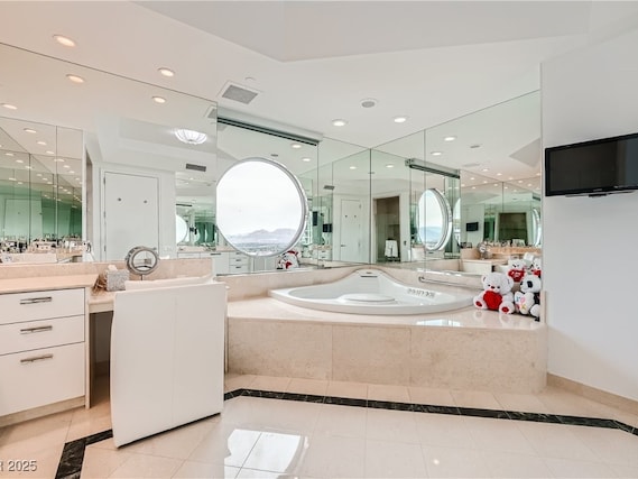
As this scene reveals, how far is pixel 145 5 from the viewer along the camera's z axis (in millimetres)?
1738

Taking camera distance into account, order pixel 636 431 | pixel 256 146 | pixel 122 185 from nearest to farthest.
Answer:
pixel 636 431
pixel 122 185
pixel 256 146

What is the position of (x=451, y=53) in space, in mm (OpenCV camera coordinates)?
(924, -1293, 2038)

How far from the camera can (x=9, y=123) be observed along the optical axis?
2281 millimetres

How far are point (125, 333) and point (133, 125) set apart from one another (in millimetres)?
1958

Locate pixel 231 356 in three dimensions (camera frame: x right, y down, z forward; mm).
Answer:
(-726, 977, 2546)

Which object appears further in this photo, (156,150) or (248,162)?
(248,162)

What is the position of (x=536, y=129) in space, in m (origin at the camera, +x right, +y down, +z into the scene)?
(1.83, -0.92, 2.42)

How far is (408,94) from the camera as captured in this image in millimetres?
2668

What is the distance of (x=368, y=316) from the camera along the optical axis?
8.19 feet

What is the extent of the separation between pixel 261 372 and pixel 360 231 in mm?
2627

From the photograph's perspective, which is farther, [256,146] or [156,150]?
[256,146]

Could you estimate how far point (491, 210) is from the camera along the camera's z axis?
114 inches

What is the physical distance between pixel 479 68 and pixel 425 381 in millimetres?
2416

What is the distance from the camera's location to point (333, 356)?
2.39m

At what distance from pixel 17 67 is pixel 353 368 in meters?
3.32

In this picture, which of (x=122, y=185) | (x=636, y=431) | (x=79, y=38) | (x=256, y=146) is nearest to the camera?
(x=636, y=431)

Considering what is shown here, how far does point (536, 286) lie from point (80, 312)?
11.1ft

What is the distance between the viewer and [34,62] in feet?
7.40

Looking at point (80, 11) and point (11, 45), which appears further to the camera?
point (11, 45)

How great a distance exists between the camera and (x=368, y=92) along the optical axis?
2652 millimetres

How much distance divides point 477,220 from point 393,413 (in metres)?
2.07

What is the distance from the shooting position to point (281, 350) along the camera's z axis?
8.09 feet
